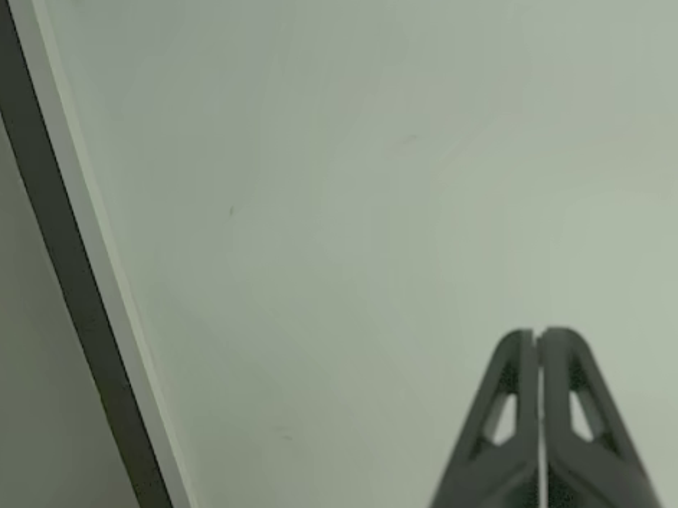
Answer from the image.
Point [6, 259] and point [176, 432] differ in depth, and the closer of them is point [6, 259].
The range from the camera to point [349, 369] is 30.4 inches.
For point [592, 130] versus point [674, 488], closer to the camera is point [592, 130].
